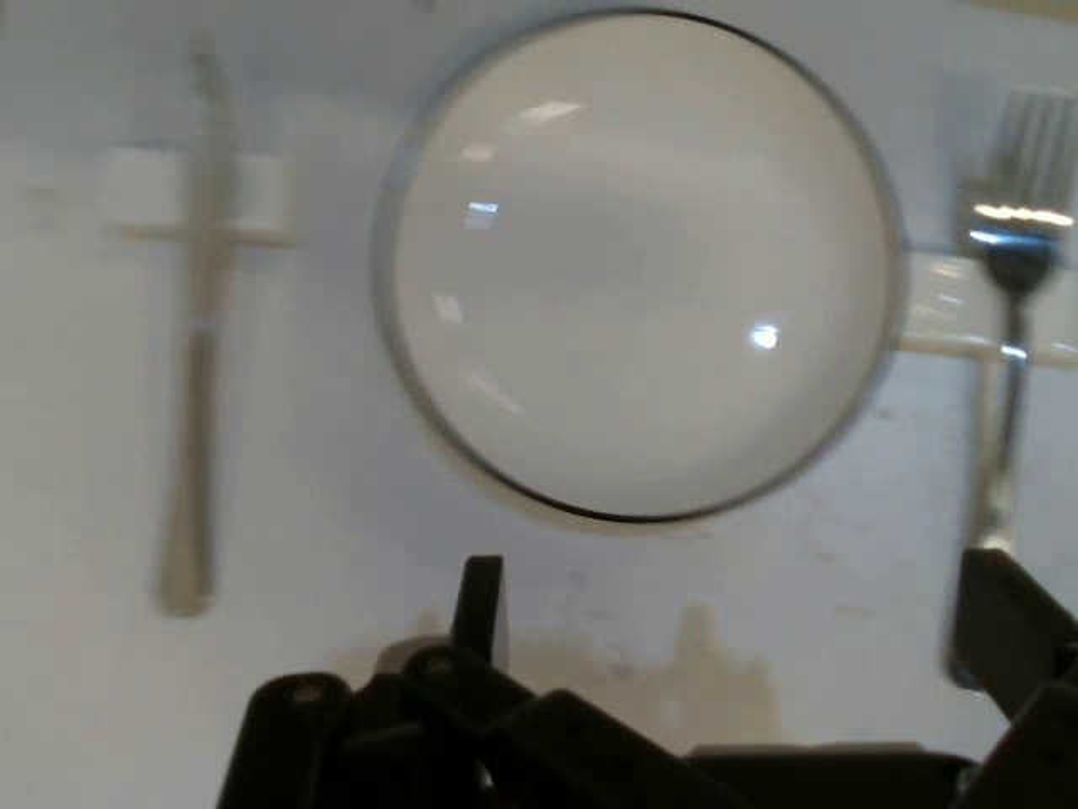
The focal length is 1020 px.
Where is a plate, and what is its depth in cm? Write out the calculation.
Position in the image: (637, 268)
Opposite edges: (438, 105), (841, 432)
Size in the image = sqrt((841 - 438)^2 + (432 - 105)^2) = 519 px
Physical size: about 19.1 cm
Distance = focal length * physical size / size in the image = 1020 * 19.1 / 519 = 37.5 cm
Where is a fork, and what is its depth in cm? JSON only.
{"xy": [1011, 285], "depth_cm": 36.5}
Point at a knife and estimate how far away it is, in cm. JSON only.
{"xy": [202, 321], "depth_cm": 40.9}
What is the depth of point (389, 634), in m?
0.388
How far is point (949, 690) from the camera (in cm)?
36.2
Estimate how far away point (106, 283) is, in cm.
41.6
